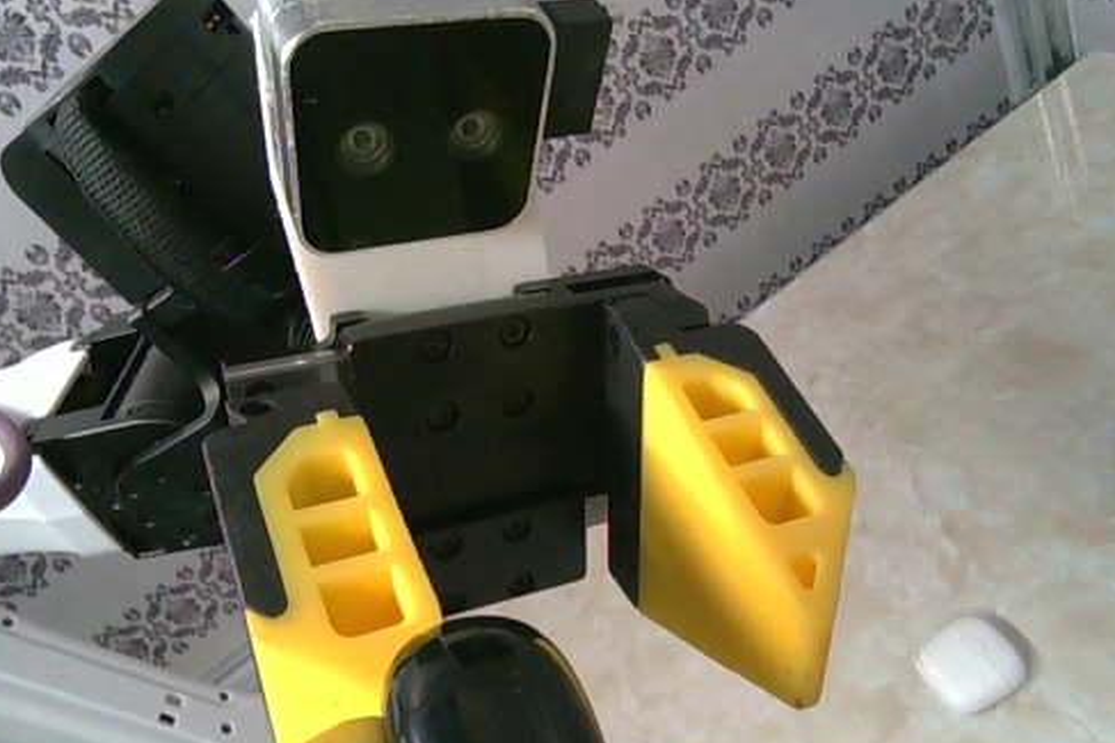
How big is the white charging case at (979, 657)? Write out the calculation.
Physical span ≈ 4.7 cm
Edge pixels: (940, 698), (1004, 633)
Apparent span = √((1004 - 940)² + (698 - 633)²) = 91 px
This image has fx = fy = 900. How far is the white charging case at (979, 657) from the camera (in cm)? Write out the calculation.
Distance from the camera = focal length × physical span / apparent span = 900 × 4.7 / 91 = 46.5 cm
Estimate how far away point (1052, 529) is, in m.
0.49
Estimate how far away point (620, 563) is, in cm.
19.0
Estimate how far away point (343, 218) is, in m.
0.15
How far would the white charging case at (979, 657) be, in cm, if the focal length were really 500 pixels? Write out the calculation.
Distance from the camera = focal length × physical span / apparent span = 500 × 4.7 / 91 = 25.8 cm
